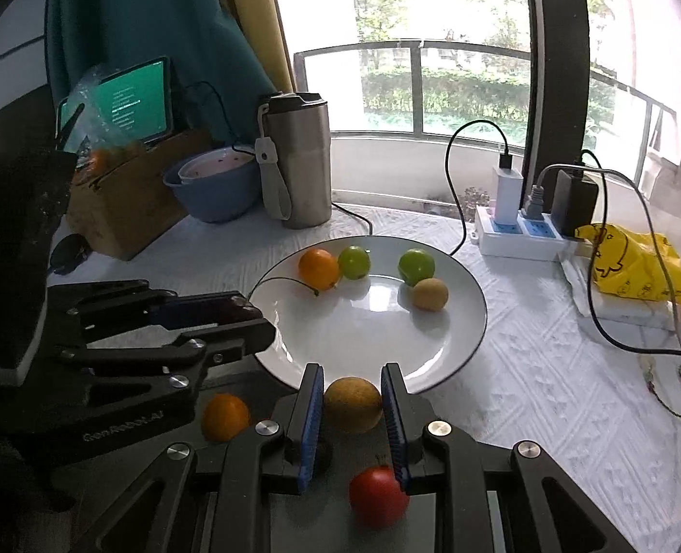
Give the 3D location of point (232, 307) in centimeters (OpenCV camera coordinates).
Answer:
(-6.1, 1.7, 15.9)

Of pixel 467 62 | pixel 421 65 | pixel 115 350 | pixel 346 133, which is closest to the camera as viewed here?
pixel 115 350

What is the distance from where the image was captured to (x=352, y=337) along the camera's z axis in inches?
8.53

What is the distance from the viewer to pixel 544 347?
7.34 inches

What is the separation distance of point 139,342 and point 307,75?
2004 millimetres

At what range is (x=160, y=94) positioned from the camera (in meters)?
0.371

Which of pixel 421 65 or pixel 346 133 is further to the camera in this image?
pixel 346 133

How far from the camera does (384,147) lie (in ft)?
5.541

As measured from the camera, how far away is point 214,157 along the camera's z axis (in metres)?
0.422

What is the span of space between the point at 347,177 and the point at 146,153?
1.652 meters

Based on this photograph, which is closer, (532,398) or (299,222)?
(532,398)

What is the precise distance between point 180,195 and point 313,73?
1.781 meters

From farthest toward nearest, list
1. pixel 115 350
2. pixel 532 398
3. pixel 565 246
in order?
pixel 565 246, pixel 532 398, pixel 115 350

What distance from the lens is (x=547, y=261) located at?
266 mm

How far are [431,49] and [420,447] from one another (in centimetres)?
187.9

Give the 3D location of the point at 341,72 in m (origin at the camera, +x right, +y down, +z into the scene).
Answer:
(-0.007, -1.298, 1.567)

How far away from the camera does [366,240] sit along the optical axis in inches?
11.03

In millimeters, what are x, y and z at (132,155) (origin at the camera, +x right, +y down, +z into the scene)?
(-304, -182, 332)

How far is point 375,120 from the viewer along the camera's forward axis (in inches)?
67.34

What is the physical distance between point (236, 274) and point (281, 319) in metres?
0.102

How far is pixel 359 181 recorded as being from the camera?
1.875m

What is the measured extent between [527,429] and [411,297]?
139 mm
